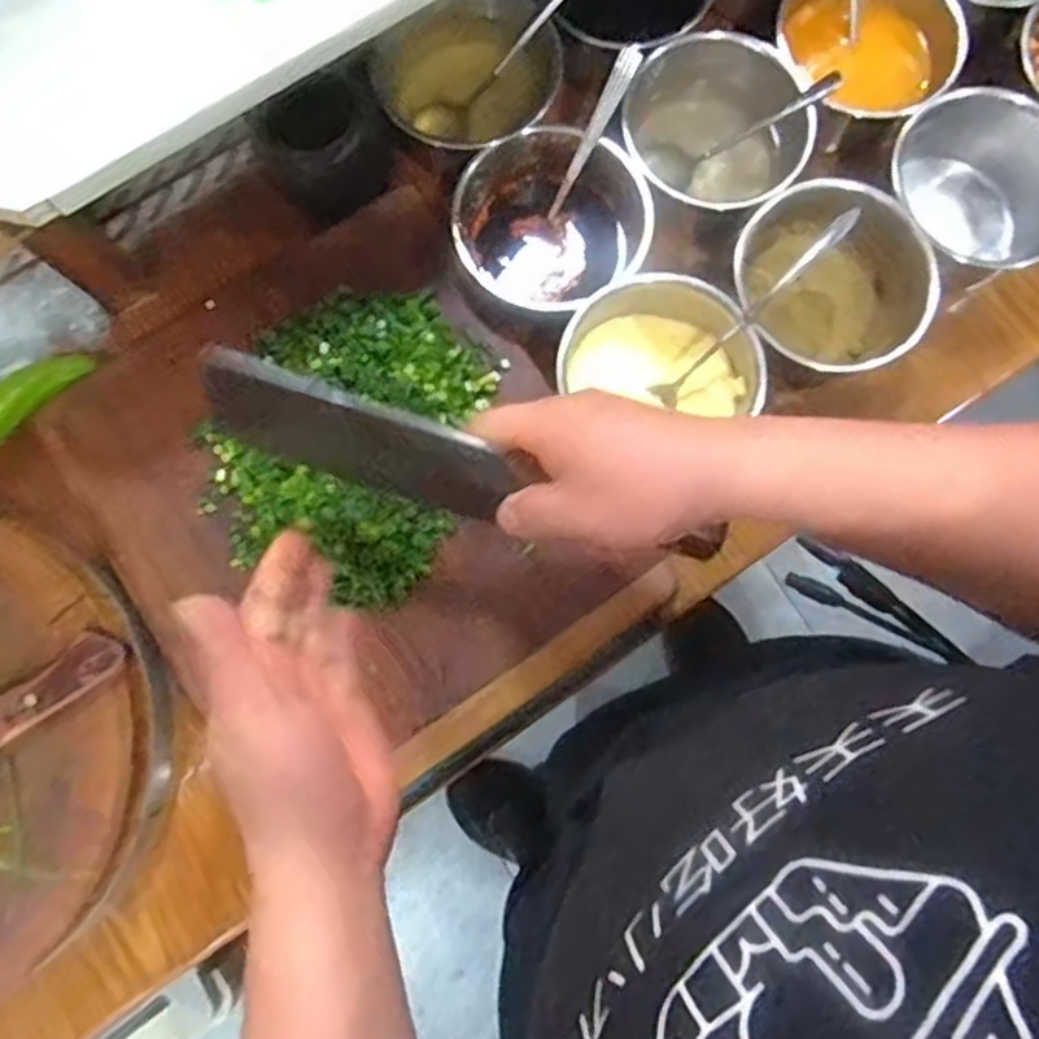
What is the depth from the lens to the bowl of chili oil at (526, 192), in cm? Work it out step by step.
Opposite edges: (449, 225), (654, 225)
Actual size parallel to the image plane ~ 14.7 cm
Size in the image = 654 - 449 = 205 px
Focal length ~ 890 px
Depth = focal length * actual size / size in the image = 890 * 14.7 / 205 = 63.8 cm
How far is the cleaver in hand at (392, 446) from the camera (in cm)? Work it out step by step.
Opposite edges: (203, 358), (542, 480)
Actual size parallel to the image plane ~ 19.6 cm
Size in the image = sqrt((542 - 203)**2 + (480 - 358)**2) = 360 px
Depth = focal length * actual size / size in the image = 890 * 19.6 / 360 = 48.5 cm
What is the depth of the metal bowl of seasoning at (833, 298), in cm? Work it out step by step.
Opposite edges: (733, 277), (940, 277)
Actual size parallel to the image plane ~ 14.6 cm
Size in the image = 940 - 733 = 207 px
Depth = focal length * actual size / size in the image = 890 * 14.6 / 207 = 62.8 cm
